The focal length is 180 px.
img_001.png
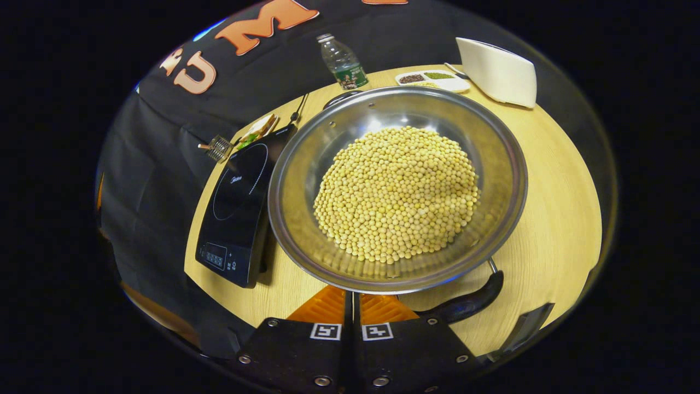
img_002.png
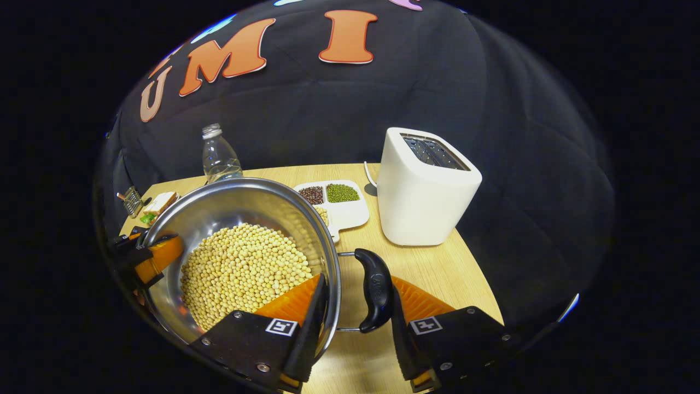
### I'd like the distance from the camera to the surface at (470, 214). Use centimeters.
61.1 cm

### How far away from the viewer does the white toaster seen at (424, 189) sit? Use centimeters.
20.5 cm

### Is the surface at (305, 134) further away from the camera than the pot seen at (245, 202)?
yes

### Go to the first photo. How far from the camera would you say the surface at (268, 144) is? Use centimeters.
31.5 cm

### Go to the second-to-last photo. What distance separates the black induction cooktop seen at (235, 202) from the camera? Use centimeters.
26.7 cm

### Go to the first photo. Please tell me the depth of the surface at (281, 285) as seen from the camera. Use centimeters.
21.1 cm

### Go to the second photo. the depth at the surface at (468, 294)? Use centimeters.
19.2 cm

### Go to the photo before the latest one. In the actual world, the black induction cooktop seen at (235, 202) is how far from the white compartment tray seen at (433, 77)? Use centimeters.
53.4 cm

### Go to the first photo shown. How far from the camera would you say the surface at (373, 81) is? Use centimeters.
41.0 cm

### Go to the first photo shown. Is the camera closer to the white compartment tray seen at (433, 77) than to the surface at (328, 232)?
no

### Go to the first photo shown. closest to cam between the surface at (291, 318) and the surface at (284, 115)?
the surface at (291, 318)

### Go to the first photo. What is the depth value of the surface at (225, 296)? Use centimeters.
24.0 cm

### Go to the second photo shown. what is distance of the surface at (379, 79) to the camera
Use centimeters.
41.8 cm

